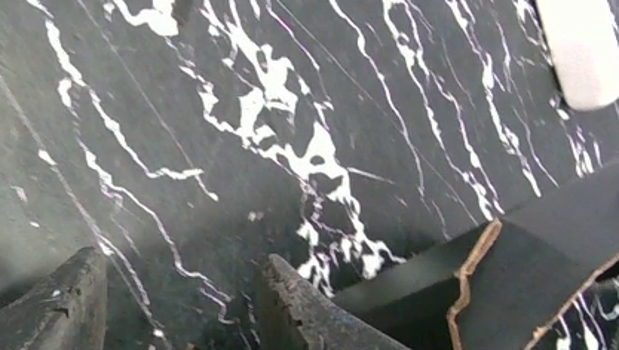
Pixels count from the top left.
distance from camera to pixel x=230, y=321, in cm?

20.0 cm

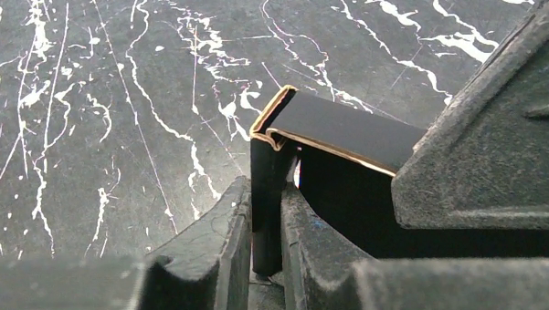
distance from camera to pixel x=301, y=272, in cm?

7.6 cm

